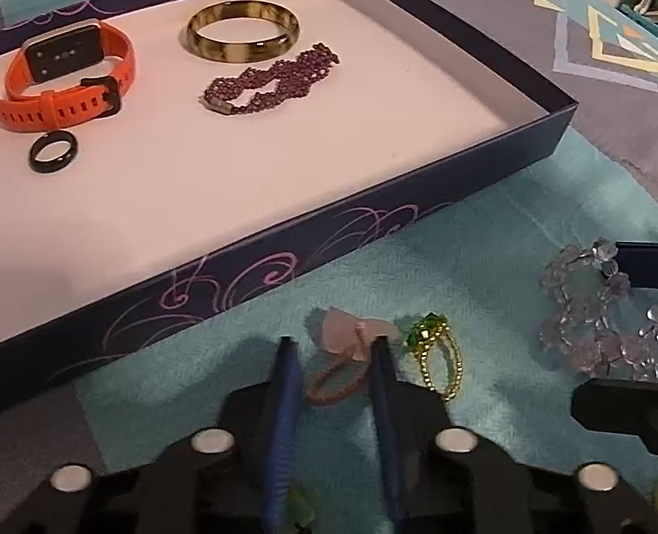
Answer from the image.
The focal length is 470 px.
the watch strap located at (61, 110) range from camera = 0.166 m
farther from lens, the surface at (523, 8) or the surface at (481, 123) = the surface at (523, 8)
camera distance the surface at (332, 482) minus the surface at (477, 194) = -0.067 m
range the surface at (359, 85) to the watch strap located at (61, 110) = 0.139 m
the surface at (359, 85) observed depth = 0.214 m
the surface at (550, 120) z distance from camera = 0.169 m
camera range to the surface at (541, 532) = 0.065 m
